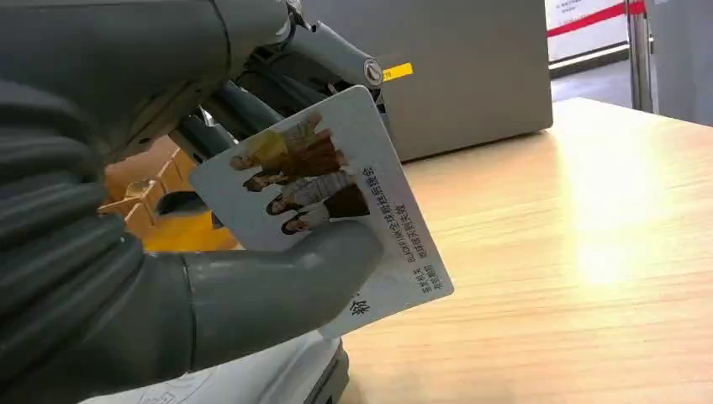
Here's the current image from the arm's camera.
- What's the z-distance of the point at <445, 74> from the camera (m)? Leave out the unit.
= 0.405
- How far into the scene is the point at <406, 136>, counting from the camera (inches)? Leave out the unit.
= 17.4
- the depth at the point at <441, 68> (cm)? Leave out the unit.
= 40.3
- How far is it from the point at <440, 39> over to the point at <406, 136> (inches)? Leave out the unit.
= 4.4
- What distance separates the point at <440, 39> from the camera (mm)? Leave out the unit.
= 391
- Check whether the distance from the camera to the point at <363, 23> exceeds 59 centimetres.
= No.
